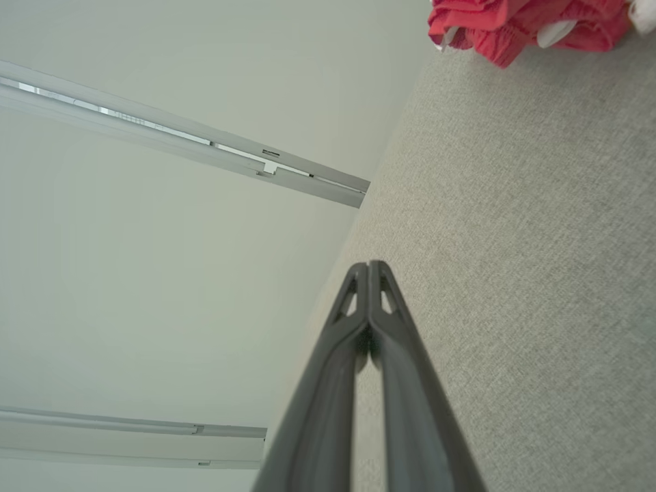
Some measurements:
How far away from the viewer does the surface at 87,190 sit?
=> 701 mm
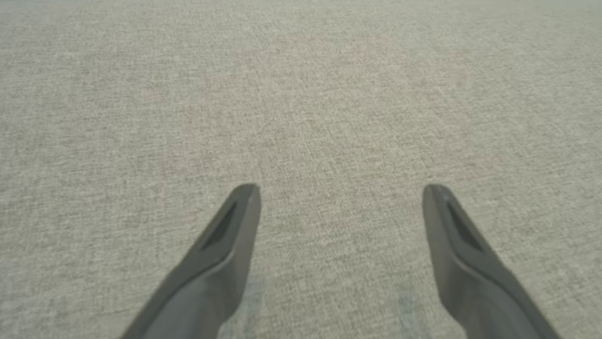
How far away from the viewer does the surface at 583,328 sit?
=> 117 mm
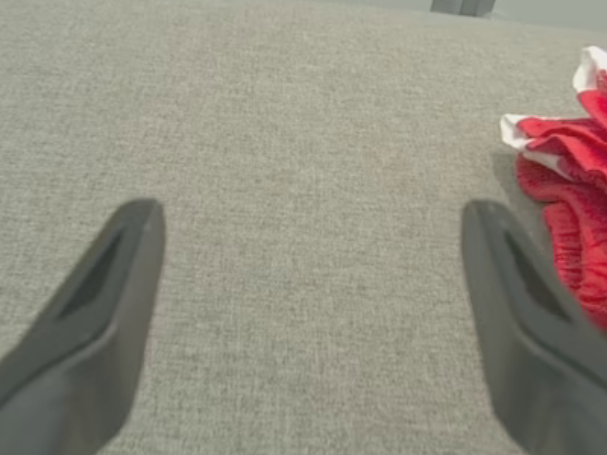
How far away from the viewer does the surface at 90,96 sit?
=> 316 mm
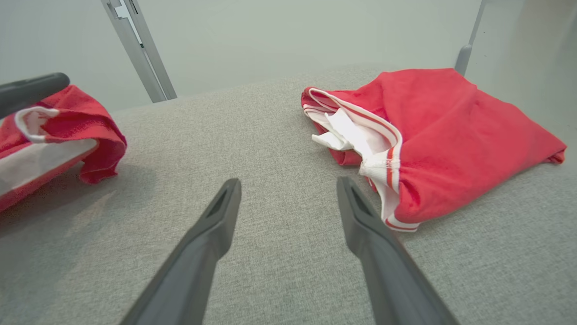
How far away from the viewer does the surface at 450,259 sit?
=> 158 mm
